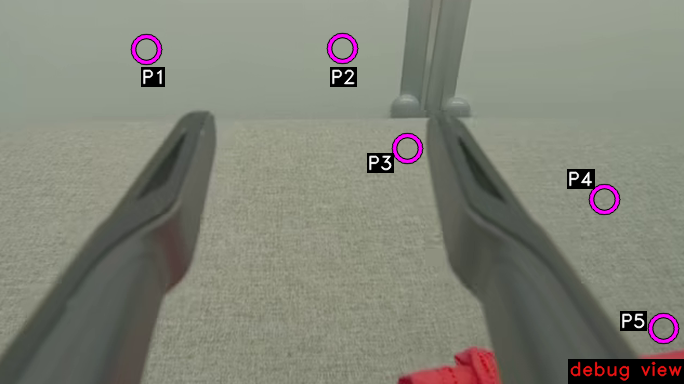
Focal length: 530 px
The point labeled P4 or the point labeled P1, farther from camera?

The point labeled P1, it's more distant.

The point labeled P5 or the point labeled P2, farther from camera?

The point labeled P2, it's more distant.

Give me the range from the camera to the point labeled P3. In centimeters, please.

39.3cm.

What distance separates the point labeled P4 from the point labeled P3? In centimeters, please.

Best guess: 12.9cm.

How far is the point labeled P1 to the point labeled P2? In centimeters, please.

Estimated: 26.2cm.

